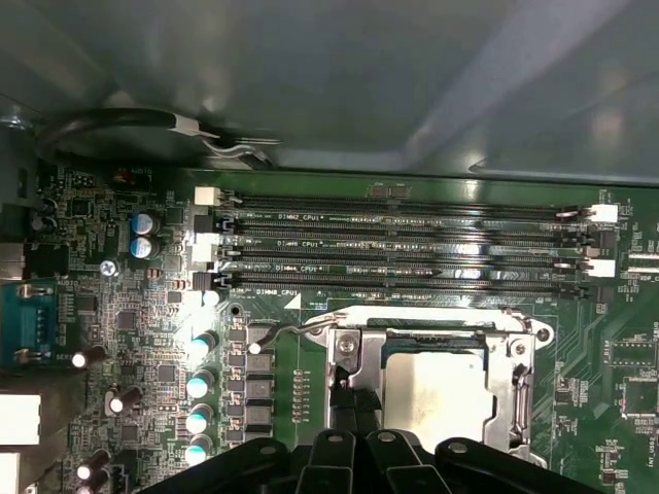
The Euclidean distance from the point at (43,404) to the cpu at (432,389) measures 0.14 meters.
Seen from the camera, of the point at (417,56) and the point at (116,266) the further one is the point at (116,266).
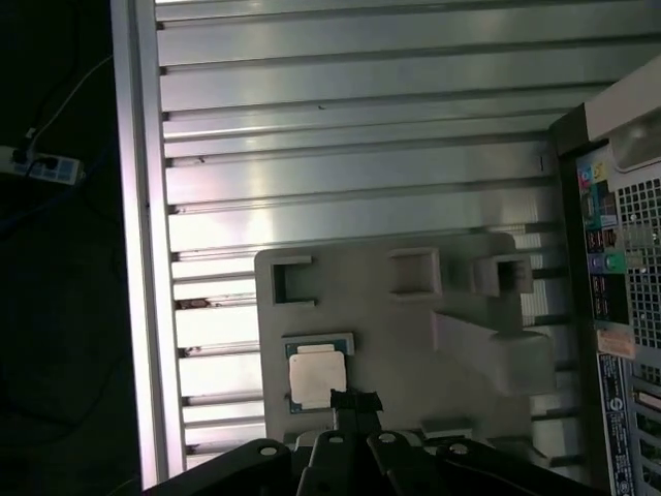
The Euclidean distance from the point at (88,80) to the cpu at (315,374) measures 1.24 meters.
Seen from the camera, of the point at (88,80) and the point at (410,422) the further one is the point at (88,80).
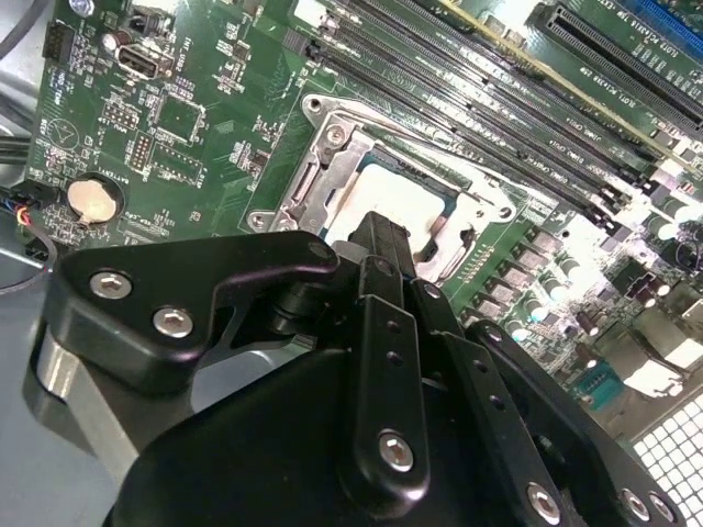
The Euclidean distance from the cpu at (390,197) to the point at (533,141) measures 0.06 meters.
Seen from the camera, of the point at (110,260) and the point at (144,239) the further one is the point at (144,239).
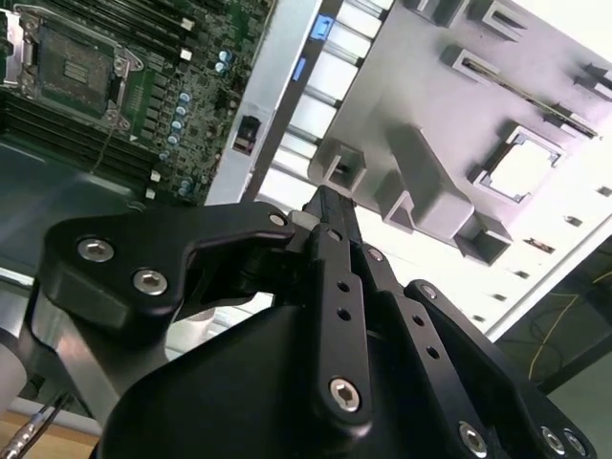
The Euclidean distance from the bright square at (521,171) to the point at (52,141) measures 0.44 meters.
Seen from the camera, of the point at (192,148) and the point at (492,371) the further one is the point at (192,148).
